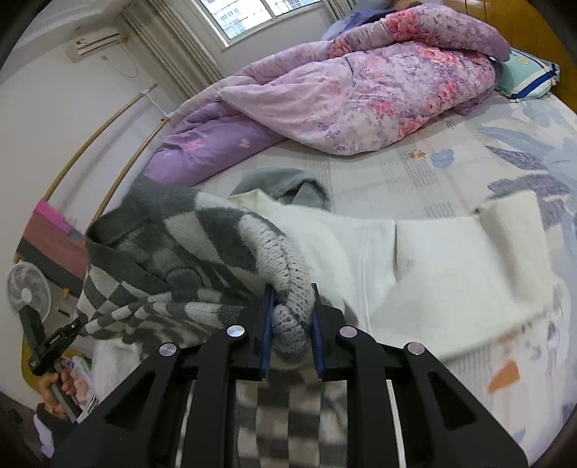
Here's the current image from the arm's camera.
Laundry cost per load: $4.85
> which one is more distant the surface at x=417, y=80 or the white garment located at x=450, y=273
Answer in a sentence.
I'd go with the surface at x=417, y=80.
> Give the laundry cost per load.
The laundry cost per load is $4.85.
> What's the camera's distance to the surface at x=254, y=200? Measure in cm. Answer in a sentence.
It's about 44.1 cm away.
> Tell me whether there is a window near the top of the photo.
Yes, there is a window near the top of the photo.
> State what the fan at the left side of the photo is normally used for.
It is normally used to blow air and keep people cool.
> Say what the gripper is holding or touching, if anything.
The gripper is holding a bunched-up grey and black checkered cloth.
